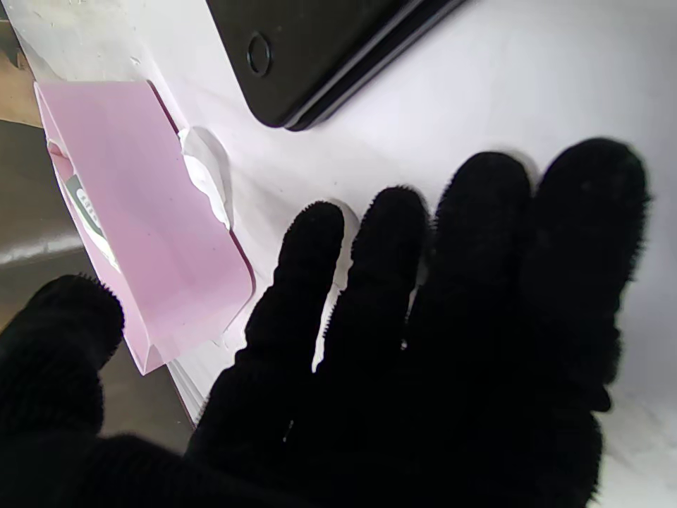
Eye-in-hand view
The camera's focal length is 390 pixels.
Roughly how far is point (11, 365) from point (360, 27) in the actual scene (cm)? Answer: It comes to 10.6 cm.
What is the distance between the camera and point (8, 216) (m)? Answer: That's 0.472 m.
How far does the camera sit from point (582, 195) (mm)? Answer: Point (582, 195) sits about 92 mm away.
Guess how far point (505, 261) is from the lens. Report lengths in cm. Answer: The camera is 10.0 cm from point (505, 261).
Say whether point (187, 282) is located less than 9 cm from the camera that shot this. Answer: No
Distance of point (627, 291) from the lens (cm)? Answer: Looks like 8.5 cm.
